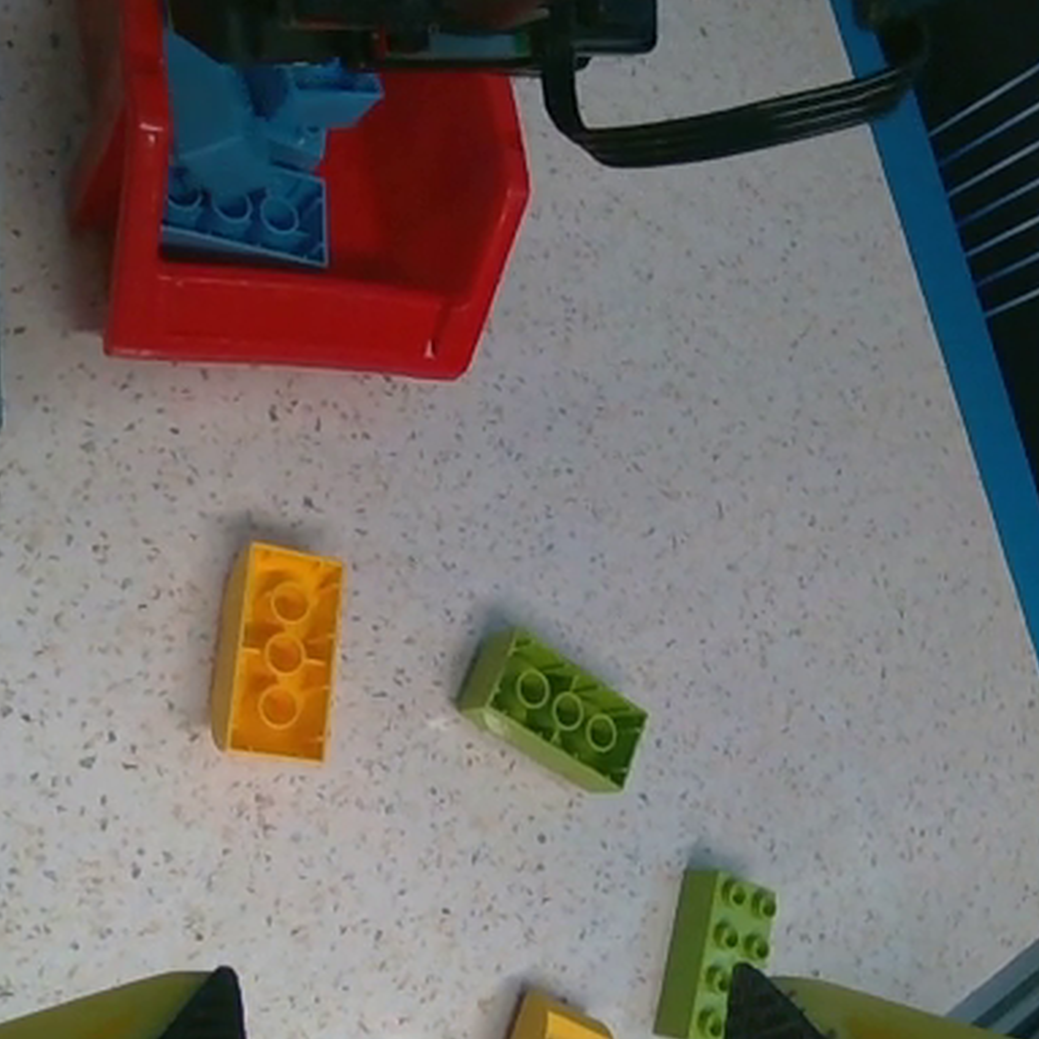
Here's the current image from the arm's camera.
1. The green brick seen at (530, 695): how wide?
36 millimeters
